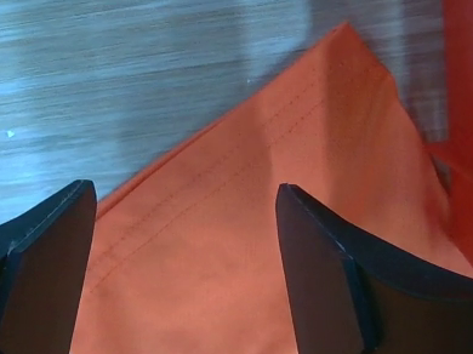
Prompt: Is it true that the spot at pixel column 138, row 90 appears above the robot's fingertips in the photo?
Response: Yes.

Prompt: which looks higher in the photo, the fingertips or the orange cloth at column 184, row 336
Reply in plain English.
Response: In the photo, the fingertips appear higher than the orange cloth at column 184, row 336.

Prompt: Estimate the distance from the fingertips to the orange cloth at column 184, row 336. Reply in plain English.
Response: 0.072 m from the fingertips.

